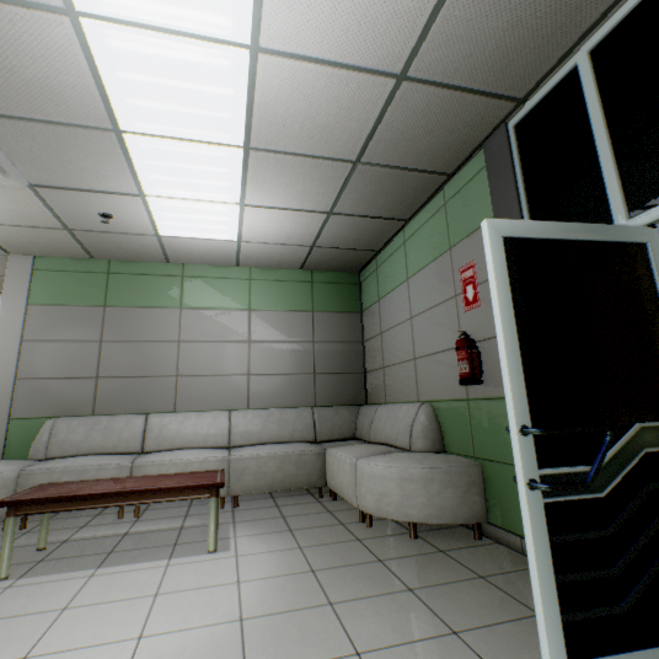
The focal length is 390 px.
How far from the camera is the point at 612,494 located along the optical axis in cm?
177

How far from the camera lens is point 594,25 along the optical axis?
2.28 meters

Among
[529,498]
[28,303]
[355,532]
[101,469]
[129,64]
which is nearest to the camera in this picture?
[529,498]

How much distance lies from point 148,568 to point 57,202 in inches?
142

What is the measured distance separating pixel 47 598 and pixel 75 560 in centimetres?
71

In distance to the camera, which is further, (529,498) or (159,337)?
(159,337)

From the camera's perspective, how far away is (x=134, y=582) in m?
2.80

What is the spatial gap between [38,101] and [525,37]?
3.33 meters

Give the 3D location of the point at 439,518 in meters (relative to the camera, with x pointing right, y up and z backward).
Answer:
(0.90, -1.52, -3.28)

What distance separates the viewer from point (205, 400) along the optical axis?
5.71 meters

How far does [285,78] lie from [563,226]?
2.02 meters

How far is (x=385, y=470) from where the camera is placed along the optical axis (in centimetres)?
355

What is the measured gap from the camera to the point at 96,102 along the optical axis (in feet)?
9.12

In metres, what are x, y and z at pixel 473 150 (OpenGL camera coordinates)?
(1.32, 1.63, -3.46)

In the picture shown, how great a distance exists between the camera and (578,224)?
201 centimetres

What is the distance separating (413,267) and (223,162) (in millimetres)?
2455

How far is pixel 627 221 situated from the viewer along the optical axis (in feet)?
7.08

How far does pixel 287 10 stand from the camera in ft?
7.01

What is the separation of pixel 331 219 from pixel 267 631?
12.7 ft

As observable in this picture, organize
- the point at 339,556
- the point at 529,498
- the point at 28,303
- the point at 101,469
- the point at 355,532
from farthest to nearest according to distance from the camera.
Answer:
the point at 28,303 > the point at 101,469 > the point at 355,532 > the point at 339,556 > the point at 529,498

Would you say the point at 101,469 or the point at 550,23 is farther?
the point at 101,469

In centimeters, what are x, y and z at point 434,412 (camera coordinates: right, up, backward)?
(109, -84, -410)

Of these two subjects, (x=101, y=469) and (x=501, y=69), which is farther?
(x=101, y=469)
